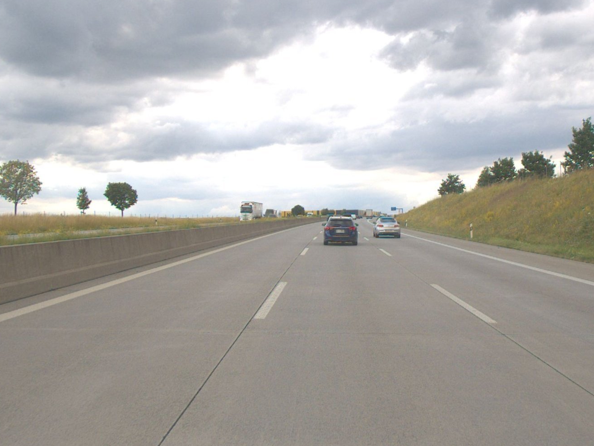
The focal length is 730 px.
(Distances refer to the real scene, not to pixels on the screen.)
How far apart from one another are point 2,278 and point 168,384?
724 cm

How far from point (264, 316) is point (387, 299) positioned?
3.10 metres

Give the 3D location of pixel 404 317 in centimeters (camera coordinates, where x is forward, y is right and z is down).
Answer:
(1091, 162, 135)

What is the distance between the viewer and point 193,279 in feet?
56.7

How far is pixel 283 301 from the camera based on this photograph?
42.8 ft

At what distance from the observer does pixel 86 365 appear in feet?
24.5

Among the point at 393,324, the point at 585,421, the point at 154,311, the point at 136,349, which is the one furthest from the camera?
the point at 154,311

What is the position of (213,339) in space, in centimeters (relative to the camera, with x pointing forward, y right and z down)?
(900, -101, 135)

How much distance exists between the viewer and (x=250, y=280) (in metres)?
17.0

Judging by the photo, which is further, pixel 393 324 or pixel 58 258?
pixel 58 258

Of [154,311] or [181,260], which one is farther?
[181,260]

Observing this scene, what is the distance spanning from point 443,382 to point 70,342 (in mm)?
4584

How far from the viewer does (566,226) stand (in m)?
41.0

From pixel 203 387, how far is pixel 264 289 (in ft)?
28.2

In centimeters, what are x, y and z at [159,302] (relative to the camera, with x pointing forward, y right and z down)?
(1286, -238, 130)

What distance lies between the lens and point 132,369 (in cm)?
729

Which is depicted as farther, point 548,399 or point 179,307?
point 179,307

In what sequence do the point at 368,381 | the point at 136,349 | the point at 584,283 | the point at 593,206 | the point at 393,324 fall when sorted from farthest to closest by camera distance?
the point at 593,206
the point at 584,283
the point at 393,324
the point at 136,349
the point at 368,381

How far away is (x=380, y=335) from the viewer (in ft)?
30.4

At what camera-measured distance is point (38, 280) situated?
1414 centimetres

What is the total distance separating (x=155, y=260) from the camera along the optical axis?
76.2 feet

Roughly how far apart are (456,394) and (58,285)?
35.5ft

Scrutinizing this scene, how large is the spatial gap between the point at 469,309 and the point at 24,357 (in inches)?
274
